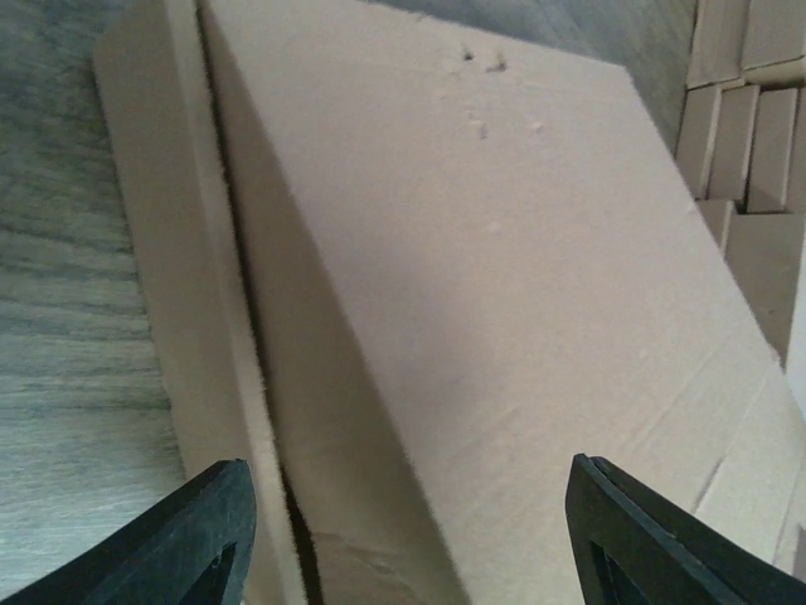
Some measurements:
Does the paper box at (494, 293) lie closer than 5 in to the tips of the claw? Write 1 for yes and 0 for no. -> 1
